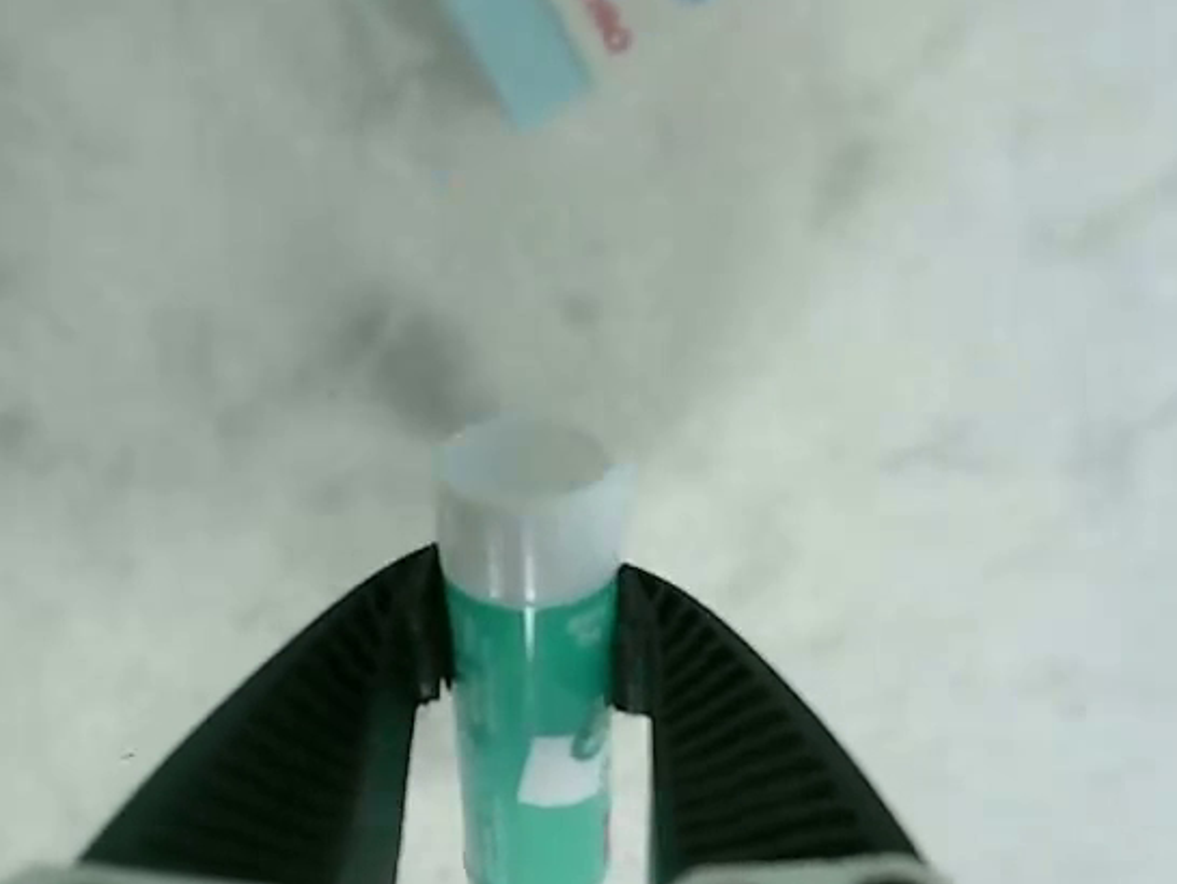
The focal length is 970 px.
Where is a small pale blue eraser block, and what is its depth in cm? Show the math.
Position in the image: (499, 5)
Endpoints: (478, 61), (556, 15)
Size in the image = √((556 − 478)² + (61 − 15)²) = 91 px
Actual size ≈ 1.1 cm
Depth = focal length × actual size ÷ size in the image = 970 × 1.1 ÷ 91 = 11.7 cm
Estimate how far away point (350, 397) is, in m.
0.15
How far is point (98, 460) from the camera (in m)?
0.15
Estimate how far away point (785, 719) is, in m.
0.10
